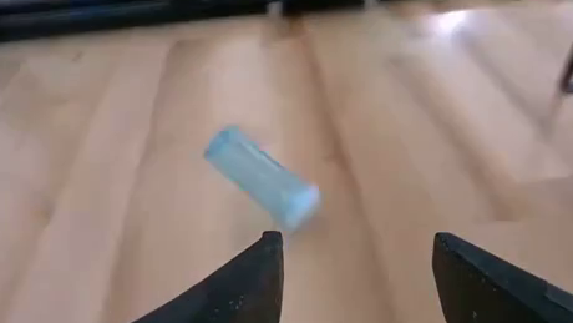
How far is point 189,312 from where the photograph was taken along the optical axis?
0.212 feet

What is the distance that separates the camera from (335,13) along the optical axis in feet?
1.473

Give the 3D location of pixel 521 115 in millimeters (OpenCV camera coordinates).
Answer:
(172, -34, 282)

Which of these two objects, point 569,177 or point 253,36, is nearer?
point 569,177

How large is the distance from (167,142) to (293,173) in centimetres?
10.0

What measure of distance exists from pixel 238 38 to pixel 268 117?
148mm

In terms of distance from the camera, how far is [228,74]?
0.367m

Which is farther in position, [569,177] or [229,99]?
[229,99]

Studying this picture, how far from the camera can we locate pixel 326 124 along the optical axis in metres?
0.297

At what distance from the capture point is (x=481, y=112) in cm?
28.9

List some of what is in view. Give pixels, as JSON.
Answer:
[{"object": "pale blue bottle", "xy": [260, 176]}]

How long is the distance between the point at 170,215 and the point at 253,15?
0.954 ft

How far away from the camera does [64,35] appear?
1.510ft

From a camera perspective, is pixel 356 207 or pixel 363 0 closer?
pixel 356 207

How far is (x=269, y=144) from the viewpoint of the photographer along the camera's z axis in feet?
0.936

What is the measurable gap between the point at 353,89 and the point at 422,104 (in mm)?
58

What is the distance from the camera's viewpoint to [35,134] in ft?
1.059

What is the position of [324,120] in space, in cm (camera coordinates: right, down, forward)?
(2.9, -3.0, 30.1)
